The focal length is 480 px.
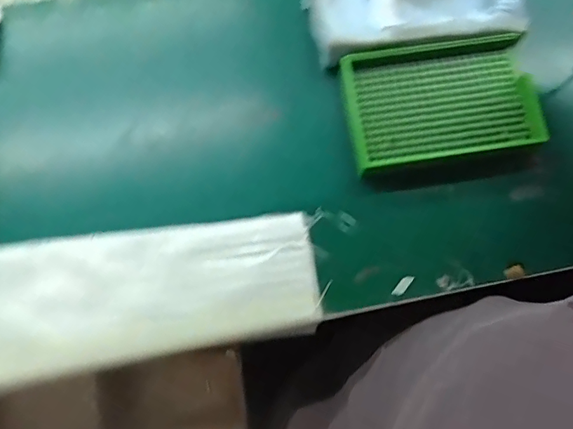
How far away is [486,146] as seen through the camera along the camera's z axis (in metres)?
0.36

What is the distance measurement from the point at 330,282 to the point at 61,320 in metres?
0.19

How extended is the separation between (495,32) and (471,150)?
0.313ft

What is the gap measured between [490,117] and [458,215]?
0.262 feet

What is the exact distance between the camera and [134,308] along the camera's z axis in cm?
34.1

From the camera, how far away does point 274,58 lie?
0.49 meters

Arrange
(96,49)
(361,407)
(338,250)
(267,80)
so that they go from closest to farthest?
(361,407) → (338,250) → (96,49) → (267,80)

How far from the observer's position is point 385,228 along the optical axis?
358mm

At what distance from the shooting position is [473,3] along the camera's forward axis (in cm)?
37.0

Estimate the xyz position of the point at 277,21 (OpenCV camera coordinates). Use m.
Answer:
(-0.008, -0.185, 0.453)

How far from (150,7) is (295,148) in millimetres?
216

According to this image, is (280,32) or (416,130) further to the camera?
(280,32)

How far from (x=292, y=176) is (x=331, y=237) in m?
0.23

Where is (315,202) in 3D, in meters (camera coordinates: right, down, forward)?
(0.036, -0.016, 0.590)

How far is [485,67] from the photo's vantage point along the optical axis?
368mm

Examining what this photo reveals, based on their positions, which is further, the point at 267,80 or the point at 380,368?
the point at 267,80

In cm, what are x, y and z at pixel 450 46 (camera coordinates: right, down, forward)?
(12.6, -13.0, 36.4)

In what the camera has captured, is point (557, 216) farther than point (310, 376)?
No

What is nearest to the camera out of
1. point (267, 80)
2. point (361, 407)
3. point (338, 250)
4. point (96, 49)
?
point (361, 407)

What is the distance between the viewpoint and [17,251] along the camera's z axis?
0.35 meters

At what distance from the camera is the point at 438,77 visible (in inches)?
14.44

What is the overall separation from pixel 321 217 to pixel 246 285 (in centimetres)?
7.5

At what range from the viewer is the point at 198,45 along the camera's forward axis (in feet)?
1.56
